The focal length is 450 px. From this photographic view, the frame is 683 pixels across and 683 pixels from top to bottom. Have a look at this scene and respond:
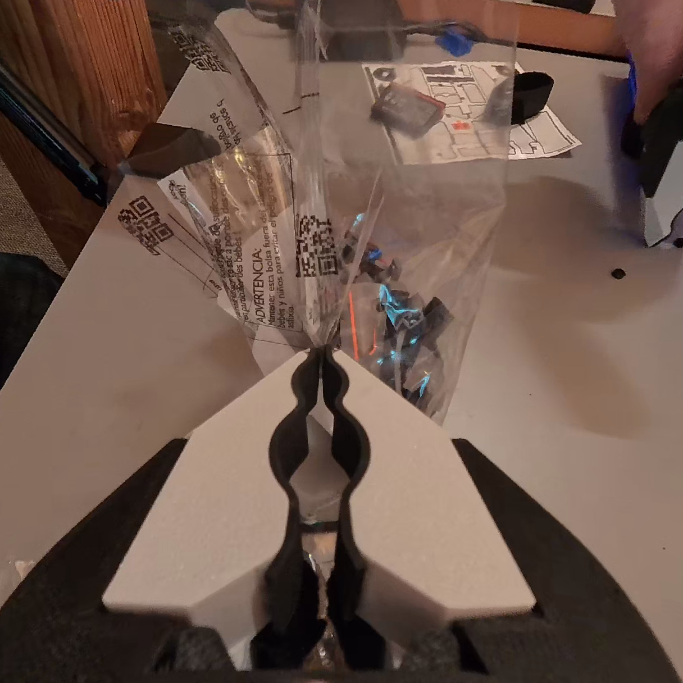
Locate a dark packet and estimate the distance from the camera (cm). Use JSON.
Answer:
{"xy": [406, 108], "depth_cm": 41.3}

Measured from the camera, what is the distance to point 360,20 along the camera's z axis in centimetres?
42.8

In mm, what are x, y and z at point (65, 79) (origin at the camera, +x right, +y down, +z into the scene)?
(-299, -272, 511)

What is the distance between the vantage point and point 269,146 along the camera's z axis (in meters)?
0.148

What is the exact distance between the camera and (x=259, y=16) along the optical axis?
18.98 inches

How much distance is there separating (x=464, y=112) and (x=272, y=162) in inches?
14.09

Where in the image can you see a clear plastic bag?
(395, 183)

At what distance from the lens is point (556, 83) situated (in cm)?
48.9

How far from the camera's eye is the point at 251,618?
65mm

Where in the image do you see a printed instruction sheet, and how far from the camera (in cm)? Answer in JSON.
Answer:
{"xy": [471, 114], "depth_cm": 44.5}

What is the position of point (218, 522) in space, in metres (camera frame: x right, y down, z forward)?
(-0.021, 0.031, 0.071)

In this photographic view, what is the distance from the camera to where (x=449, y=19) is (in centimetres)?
50.8

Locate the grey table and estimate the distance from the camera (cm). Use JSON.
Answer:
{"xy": [599, 440], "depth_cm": 26.5}

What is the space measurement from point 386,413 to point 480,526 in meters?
0.034

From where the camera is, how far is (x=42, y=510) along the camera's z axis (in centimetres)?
21.2

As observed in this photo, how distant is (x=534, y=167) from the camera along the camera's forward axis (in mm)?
409

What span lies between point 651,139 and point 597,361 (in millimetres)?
128

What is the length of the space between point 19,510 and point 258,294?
0.594ft
